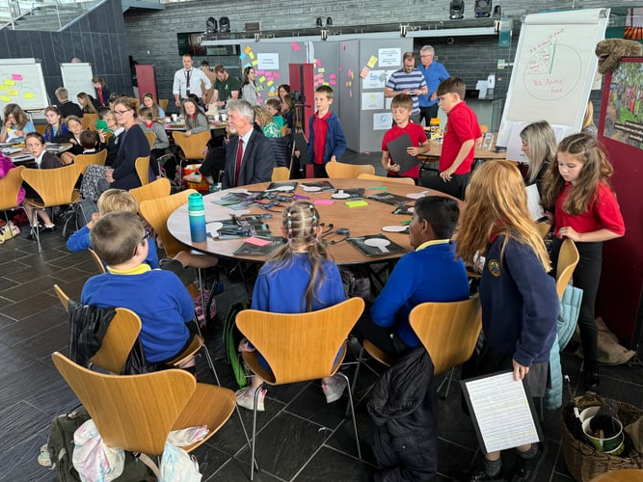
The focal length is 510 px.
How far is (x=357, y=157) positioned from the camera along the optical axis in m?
8.51

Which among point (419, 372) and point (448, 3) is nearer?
point (419, 372)

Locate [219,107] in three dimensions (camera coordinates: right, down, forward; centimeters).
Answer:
(-188, -245, 932)

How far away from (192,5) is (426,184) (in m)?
12.0

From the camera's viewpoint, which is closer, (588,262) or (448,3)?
(588,262)

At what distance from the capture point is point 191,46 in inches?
559

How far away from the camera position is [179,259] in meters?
3.08

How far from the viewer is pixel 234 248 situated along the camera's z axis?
2.69m

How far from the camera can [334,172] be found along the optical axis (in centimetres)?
460

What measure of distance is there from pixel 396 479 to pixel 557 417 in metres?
1.00

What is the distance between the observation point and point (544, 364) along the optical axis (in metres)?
2.07

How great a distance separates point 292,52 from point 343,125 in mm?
1665

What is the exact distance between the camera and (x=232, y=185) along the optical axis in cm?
429

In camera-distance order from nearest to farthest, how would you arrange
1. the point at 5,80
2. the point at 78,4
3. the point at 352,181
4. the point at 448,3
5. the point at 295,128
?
the point at 352,181 → the point at 295,128 → the point at 5,80 → the point at 448,3 → the point at 78,4

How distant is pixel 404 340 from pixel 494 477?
2.17 feet

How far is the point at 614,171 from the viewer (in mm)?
3067

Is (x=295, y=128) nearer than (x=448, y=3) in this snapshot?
Yes

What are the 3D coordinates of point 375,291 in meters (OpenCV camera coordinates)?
(0.38, 0.35, 3.51)

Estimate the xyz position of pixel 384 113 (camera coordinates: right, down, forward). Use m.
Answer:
(1.09, -2.22, 8.77)

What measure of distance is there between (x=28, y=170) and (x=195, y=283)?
7.59ft

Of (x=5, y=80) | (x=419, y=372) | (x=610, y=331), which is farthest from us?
(x=5, y=80)

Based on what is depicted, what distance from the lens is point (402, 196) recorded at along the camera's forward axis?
3.64m

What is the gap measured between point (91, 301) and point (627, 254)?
2.84m
